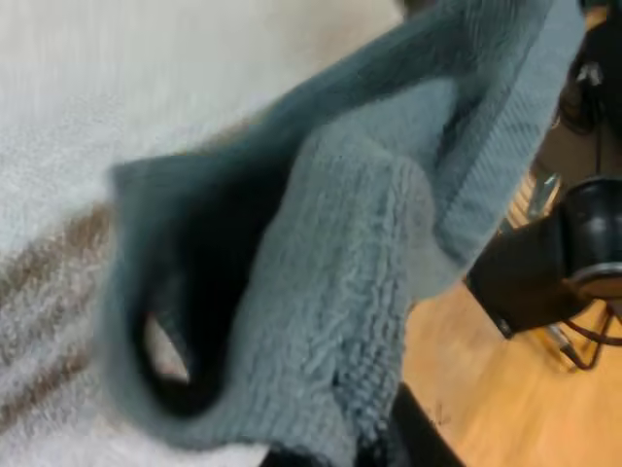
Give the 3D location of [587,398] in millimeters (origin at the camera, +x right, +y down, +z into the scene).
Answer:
(262, 153, 593)

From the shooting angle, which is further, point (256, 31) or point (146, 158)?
point (256, 31)

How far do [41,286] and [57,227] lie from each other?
38 mm

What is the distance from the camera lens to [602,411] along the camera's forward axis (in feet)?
1.97

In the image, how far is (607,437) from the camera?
23.36 inches

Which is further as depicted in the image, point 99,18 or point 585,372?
point 585,372

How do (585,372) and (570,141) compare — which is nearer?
(585,372)

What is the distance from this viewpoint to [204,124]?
17.20 inches

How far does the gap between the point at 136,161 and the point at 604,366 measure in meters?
0.51

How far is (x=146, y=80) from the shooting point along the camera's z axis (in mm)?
419

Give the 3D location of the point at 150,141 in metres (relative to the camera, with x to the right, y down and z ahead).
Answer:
(-0.119, -0.071, 0.409)

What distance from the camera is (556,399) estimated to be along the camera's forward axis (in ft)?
1.86

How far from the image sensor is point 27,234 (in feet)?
1.15

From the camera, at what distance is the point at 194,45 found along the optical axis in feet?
1.48

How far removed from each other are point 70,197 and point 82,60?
9.7 cm

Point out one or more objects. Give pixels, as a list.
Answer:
- towel [340, 282]

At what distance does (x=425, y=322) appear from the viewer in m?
0.50

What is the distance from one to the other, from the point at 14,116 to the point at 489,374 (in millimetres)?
418
